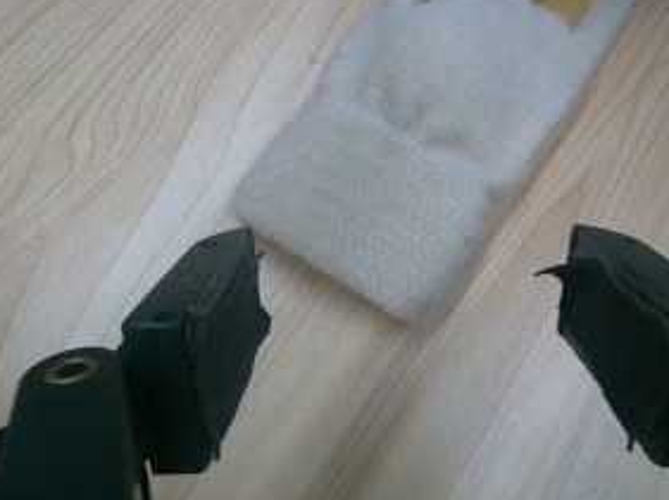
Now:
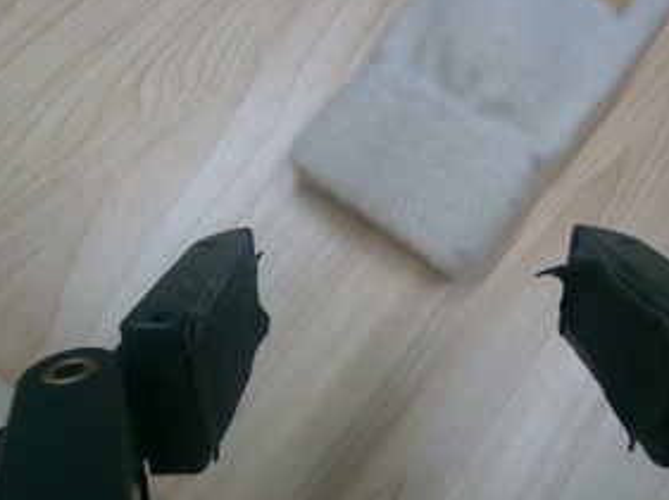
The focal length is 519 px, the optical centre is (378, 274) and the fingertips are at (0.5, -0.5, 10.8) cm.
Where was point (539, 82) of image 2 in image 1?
[490, 109]
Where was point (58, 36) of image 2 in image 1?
out of view
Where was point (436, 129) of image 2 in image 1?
[384, 168]
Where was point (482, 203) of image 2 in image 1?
[435, 244]
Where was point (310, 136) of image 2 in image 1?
[251, 184]
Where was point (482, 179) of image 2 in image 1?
[434, 219]
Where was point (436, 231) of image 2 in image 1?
[388, 279]
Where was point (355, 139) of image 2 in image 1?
[299, 183]
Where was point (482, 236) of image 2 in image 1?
[437, 280]
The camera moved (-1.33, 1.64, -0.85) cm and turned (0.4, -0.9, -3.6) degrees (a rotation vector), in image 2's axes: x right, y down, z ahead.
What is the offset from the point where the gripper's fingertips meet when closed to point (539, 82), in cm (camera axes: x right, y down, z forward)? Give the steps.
Same point in image 1: (490, 109)
Lens distortion: small
Without the rotation = (490, 109) rotated by (-0.4, 0.9, 3.6) degrees = (508, 120)
Disparity in y = 120 - 82 = 38 px
Pixels from centre = 120 - 274 = -154 px
Depth = (focal length * move down - pixels from centre * move ahead) / disparity = (519 * 1.64 - (-154) * (-0.85)) / 38 = (851.16 - 130.9) / 38 = 720.26 / 38 = 19.0 cm
Right of the camera = (x - centre x) * depth / focal length = (539 - 378) * 19.0 / 519 = 5.9 cm
Down from the camera = (y - centre y) * depth / focal length = (82 - 274) * 19.0 / 519 = -7.0 cm
From the fingertips = (right, down, depth) - fingertips = (5.9, -7.0, 19.0) - (0.5, -0.5, 10.8) = (5.4, -6.5, 8.2) cm
Would the fingertips close on that exact spot? no
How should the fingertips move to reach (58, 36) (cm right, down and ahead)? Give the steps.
Same point in image 1: out of view, so can't triangulate
Depth: about 19.8 cm
Right of the camera: about -12.4 cm
Down from the camera: about -9.2 cm
From the fingertips = (right, down, depth) - fingertips = (-12.4, -9.2, 19.8) - (0.5, -0.5, 10.8) = (-12.9, -8.7, 9.0) cm
Would the fingertips close on that exact spot? no
